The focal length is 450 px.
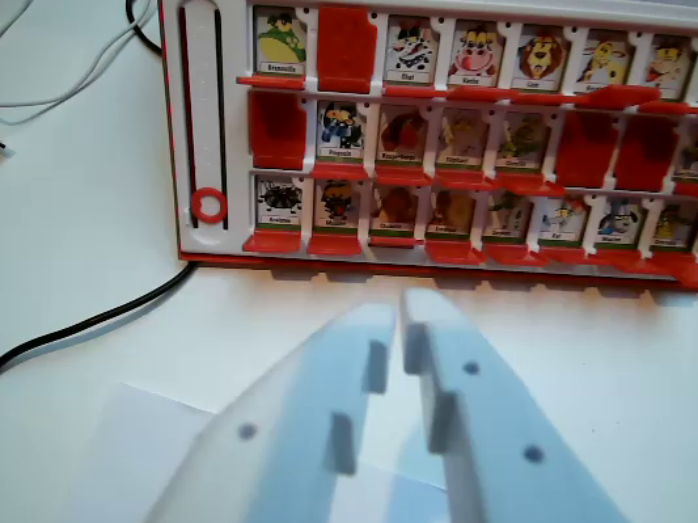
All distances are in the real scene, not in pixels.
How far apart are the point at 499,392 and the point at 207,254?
0.209 metres

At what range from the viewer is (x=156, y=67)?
319mm

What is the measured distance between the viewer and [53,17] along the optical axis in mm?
336

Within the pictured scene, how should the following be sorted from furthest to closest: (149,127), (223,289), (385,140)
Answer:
(149,127)
(223,289)
(385,140)

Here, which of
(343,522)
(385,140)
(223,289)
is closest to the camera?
(343,522)

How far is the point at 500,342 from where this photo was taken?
0.247m

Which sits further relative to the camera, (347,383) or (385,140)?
(385,140)

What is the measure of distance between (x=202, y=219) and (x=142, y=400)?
9.7 centimetres

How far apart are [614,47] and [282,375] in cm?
22.8

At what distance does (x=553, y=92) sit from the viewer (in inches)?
8.77

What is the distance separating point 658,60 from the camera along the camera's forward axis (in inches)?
8.51

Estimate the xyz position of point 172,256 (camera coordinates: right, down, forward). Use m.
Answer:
(-0.102, -0.003, 0.263)

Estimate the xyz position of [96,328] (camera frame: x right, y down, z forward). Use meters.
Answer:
(-0.135, 0.036, 0.245)

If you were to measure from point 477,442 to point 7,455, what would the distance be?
0.808 feet

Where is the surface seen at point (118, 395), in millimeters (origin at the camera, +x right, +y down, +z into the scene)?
(-116, 67, 231)

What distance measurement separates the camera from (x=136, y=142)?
294 mm

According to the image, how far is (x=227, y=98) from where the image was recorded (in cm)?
22.0

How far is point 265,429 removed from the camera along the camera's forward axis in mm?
67

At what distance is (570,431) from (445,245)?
11.2cm

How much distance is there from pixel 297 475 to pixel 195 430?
18.7cm

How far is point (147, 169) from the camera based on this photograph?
0.286m

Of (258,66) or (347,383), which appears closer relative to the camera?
(347,383)
